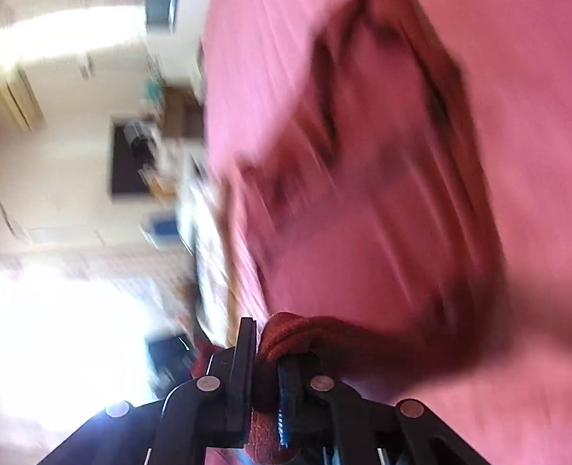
[request] Which of the spot at (x=83, y=37) or the spot at (x=83, y=323) is the shorter distance from the camera?
[reply] The spot at (x=83, y=37).
[request] what depth is the spot at (x=182, y=76) at
Give it in centimeters.
[reply] 202 cm.
[request] Is the spot at (x=60, y=452) less than 1.6 cm from the camera?
[reply] No.
[request] What's the distance from my viewpoint to the spot at (x=177, y=158)? Give it in centimeters.
[reply] 198 cm.
[request] What is the depth value of the spot at (x=44, y=322)? Give it in centimeters.
[reply] 171 cm.
[request] the depth at the spot at (x=43, y=66)? Give it in centimeters.
[reply] 146 cm.
